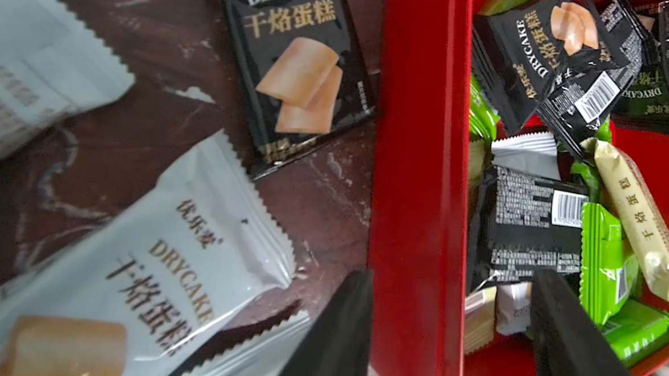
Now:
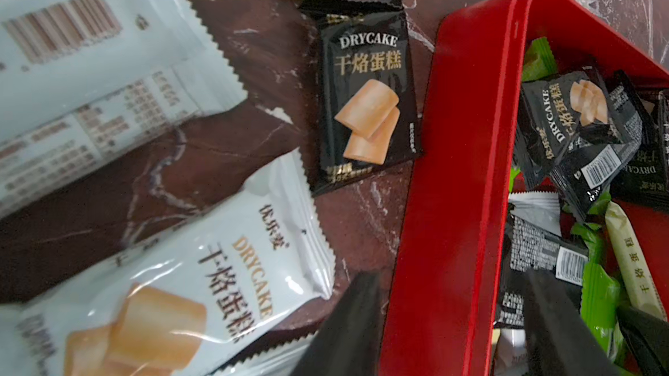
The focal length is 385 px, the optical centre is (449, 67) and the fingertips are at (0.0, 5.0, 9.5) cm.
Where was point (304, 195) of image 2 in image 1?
[239, 181]
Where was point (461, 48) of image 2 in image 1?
out of view
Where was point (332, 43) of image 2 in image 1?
[236, 0]
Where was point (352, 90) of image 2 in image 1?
[274, 53]
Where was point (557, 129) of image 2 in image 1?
[538, 63]
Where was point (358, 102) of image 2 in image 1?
[285, 66]
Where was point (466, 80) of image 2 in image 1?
[422, 22]
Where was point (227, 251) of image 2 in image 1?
[142, 260]
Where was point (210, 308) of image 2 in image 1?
[131, 326]
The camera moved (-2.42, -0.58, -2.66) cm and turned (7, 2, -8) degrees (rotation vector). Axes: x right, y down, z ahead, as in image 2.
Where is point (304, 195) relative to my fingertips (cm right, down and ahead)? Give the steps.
Match in image 1: (239, 181)
Lens distortion: small
Corrected for the turn = (239, 181) rotated by (-7, -2, 8) degrees = (194, 203)
Shift in x = 194 - 304 = -110 px
Pixels from centre = 194 - 449 = -255 px
Depth = (focal length * move right - pixels from centre * move ahead) / shift = (385 * (-2.42) - (-255) * (-2.66)) / (-110) = (-931.7 - 678.3) / (-110) = -1610 / (-110) = 14.6 cm
Right of the camera ≈ -5.5 cm
Down from the camera ≈ 4.5 cm
From the fingertips = (right, down, depth) - fingertips = (-5.5, 4.5, 14.6) - (0.0, 5.0, 9.5) = (-5.5, -0.5, 5.1) cm
Is that point where the fingertips would close? no
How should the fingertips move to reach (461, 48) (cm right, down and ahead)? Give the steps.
Match in image 1: out of view, so can't triangulate
Depth ≈ 18.6 cm
Right of the camera = (x - centre x) * depth / focal length = (461 - 449) * 18.6 / 385 = 0.6 cm
Down from the camera = (y - centre y) * depth / focal length = (48 - 67) * 18.6 / 385 = -0.9 cm
From the fingertips = (right, down, depth) - fingertips = (0.6, -0.9, 18.6) - (0.0, 5.0, 9.5) = (0.6, -5.9, 9.1) cm
Is that point where the fingertips would close? no
